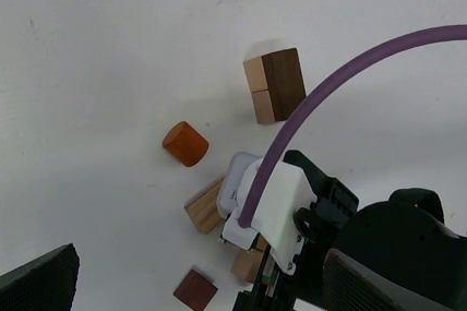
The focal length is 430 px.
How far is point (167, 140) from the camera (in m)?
0.369
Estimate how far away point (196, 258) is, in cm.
40.7
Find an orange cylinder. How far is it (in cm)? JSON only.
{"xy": [183, 142], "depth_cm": 36.1}
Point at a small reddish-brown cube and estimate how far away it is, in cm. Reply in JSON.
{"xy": [195, 291], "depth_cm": 39.6}
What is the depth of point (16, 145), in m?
0.326
